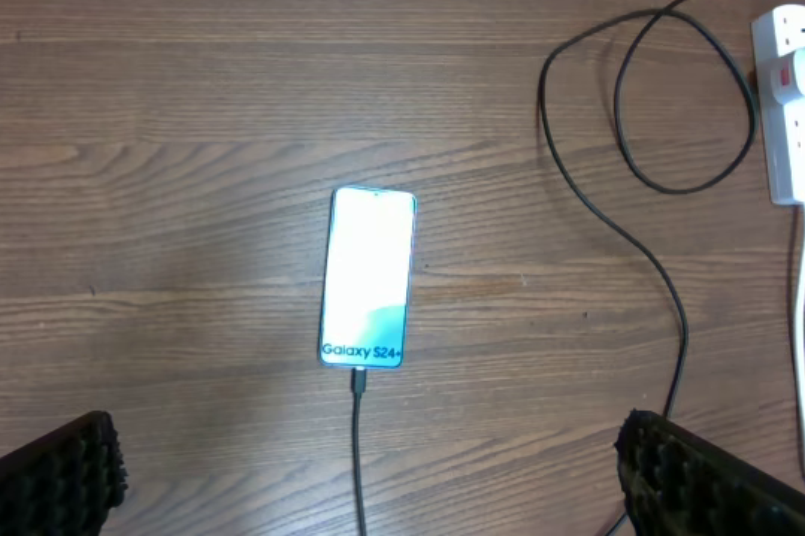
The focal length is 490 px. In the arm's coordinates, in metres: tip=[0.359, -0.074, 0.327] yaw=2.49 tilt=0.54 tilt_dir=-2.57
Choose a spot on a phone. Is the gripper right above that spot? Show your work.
Phone: at (374, 212)
Spot straight below the gripper: (275, 326)
Error right in the image: about 0.085 m
Error up in the image: about 0.101 m
Image right, in the arm's axes = (cos(yaw), sin(yaw)) = (cos(2.49), sin(2.49)) = (-0.795, 0.606)
Image up, in the arm's axes = (-sin(yaw), cos(yaw)) = (-0.606, -0.795)
Move = error right * image right + error up * image up = 0.085 * (-0.795, 0.606) + 0.101 * (-0.606, -0.795) = (-0.129, -0.029) m
Target = tip + move = (0.359, -0.074) + (-0.129, -0.029) = (0.230, -0.103) m
Distance to move = sqrt((-0.129)^2 + (-0.029)^2) = 0.132 m
Lined up (within 0.02 m)? 0.132 >= 0.02, so no
